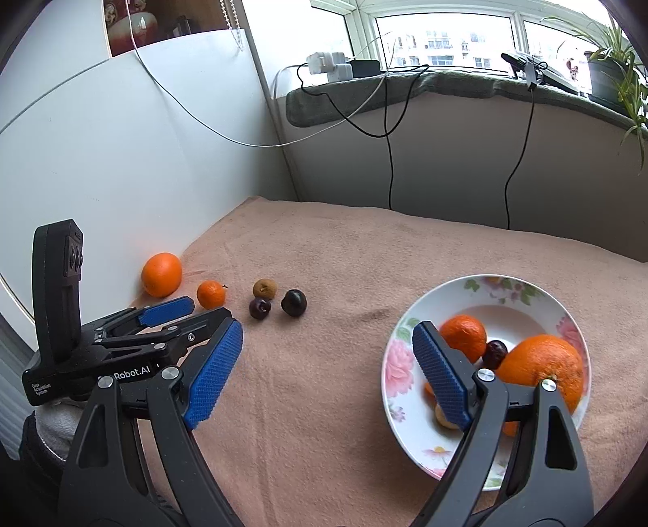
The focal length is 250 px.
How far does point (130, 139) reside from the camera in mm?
264

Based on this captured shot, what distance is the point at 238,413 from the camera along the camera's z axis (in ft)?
0.58

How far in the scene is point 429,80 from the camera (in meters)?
0.30

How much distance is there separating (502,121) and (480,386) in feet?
1.34

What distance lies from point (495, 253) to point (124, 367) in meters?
0.35

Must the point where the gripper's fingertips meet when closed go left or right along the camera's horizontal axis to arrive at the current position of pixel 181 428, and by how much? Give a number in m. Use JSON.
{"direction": "left", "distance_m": 0.040}

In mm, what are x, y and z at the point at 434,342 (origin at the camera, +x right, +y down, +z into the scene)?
(45, 35, 91)

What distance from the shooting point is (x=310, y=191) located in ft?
1.97

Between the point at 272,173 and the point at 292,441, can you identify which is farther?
the point at 272,173

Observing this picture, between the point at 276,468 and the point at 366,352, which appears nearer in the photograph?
the point at 276,468

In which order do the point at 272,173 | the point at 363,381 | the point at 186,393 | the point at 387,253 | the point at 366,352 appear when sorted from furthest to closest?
the point at 272,173 → the point at 387,253 → the point at 366,352 → the point at 363,381 → the point at 186,393

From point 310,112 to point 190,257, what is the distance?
36.8cm

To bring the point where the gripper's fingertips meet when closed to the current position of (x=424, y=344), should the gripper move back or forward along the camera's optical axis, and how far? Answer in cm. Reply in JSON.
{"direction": "back", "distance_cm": 3.1}

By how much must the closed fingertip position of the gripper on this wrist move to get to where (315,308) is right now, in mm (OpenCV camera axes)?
(-12, 17, 127)

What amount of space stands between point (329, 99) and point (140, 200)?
385 millimetres

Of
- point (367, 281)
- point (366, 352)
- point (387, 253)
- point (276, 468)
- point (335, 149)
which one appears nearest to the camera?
point (276, 468)

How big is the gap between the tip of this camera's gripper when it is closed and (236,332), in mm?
48

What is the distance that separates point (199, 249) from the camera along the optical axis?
402 mm

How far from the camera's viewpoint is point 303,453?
0.14 meters

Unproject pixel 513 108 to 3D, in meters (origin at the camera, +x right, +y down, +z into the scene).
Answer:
(0.295, -0.232, 0.255)

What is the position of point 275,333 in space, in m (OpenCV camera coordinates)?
(-0.051, 0.079, 0.244)

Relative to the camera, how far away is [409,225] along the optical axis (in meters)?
0.32

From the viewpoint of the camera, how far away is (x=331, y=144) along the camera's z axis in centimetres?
48.4

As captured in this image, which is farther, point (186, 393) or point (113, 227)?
point (113, 227)

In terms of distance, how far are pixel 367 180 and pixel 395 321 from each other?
0.34 meters

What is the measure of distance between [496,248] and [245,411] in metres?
0.32

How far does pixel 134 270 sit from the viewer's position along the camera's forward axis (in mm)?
318
